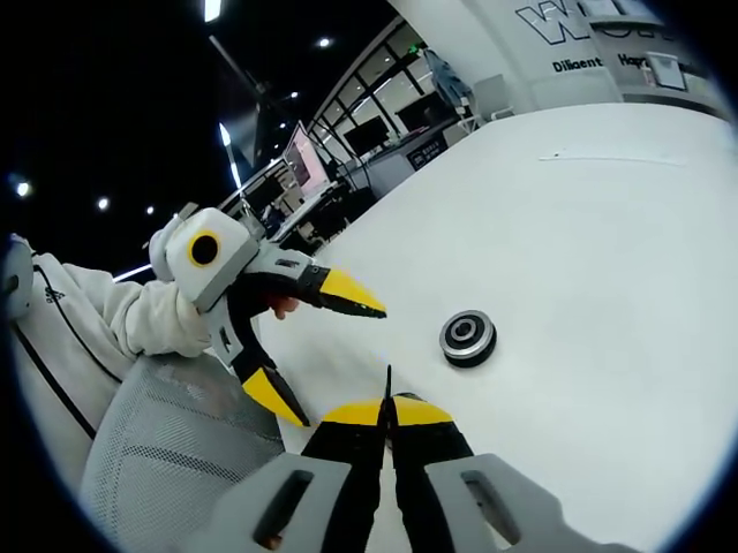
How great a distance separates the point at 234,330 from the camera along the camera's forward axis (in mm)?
161

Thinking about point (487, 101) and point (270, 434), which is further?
point (487, 101)

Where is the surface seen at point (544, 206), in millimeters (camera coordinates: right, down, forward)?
(205, -96, 242)

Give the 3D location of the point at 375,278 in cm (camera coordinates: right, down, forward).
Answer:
(-0.6, -0.8, 35.6)

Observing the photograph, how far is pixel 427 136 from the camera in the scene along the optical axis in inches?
72.89

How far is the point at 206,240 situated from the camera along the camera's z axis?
0.151m

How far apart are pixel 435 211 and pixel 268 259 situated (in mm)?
313

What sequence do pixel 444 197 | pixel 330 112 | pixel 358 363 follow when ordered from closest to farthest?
pixel 358 363 → pixel 444 197 → pixel 330 112

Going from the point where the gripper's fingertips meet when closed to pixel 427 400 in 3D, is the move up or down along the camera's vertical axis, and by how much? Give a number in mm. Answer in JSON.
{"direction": "down", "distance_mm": 26}

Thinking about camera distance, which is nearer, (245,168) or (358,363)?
(358,363)

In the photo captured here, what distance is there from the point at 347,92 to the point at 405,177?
2855 mm

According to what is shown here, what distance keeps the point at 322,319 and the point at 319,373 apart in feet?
0.350

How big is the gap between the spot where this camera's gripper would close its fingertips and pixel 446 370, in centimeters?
7.1

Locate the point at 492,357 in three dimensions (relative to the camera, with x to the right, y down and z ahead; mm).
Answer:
(83, 54, 160)

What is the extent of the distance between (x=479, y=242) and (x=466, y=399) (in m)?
0.190

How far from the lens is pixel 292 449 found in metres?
0.191

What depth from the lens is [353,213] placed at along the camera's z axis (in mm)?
2746

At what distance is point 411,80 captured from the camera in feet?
8.277

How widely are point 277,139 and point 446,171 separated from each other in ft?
16.210

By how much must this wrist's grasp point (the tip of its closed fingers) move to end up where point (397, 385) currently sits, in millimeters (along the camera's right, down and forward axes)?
(11, 23, 67)

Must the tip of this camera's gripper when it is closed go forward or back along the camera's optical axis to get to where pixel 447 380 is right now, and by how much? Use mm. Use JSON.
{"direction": "forward", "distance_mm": 44}

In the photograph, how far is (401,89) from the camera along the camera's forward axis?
108.08 inches

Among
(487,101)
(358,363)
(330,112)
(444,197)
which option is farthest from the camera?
(330,112)

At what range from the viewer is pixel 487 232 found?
279 mm

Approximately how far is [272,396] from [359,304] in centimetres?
8.4

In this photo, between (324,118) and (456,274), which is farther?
(324,118)

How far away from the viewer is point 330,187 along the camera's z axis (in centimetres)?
69.1
